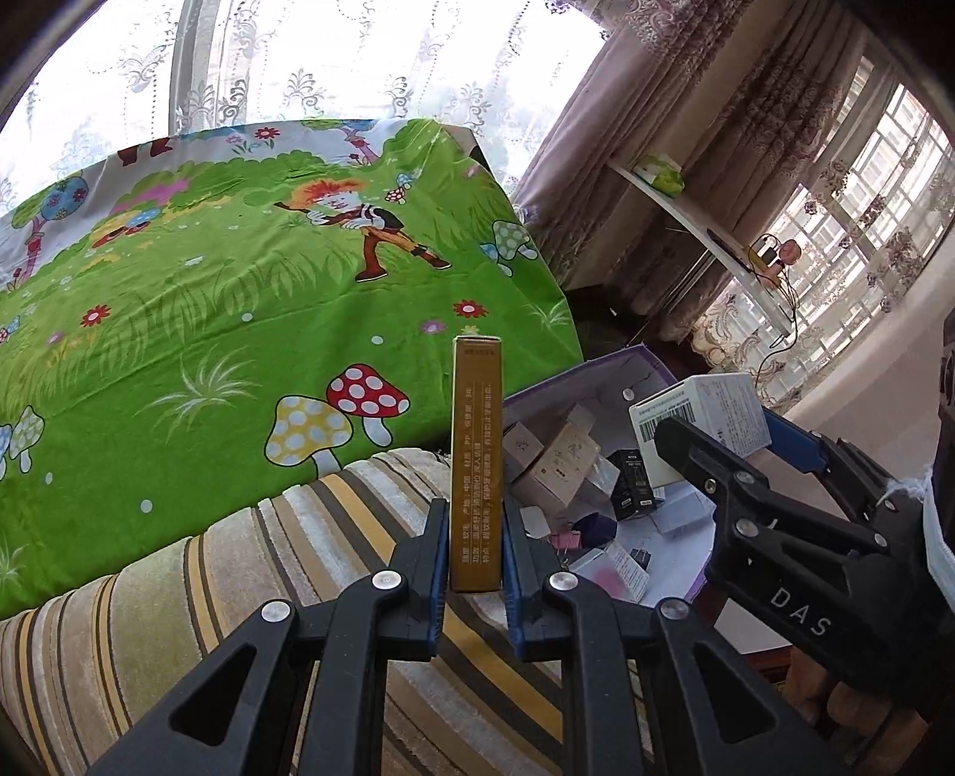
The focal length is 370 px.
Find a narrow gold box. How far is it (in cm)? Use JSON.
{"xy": [476, 459], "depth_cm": 10.7}
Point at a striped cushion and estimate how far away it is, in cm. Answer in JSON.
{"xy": [238, 597], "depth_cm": 11.5}
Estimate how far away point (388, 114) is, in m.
0.572
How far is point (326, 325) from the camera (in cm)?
29.5
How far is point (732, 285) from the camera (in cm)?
126.2
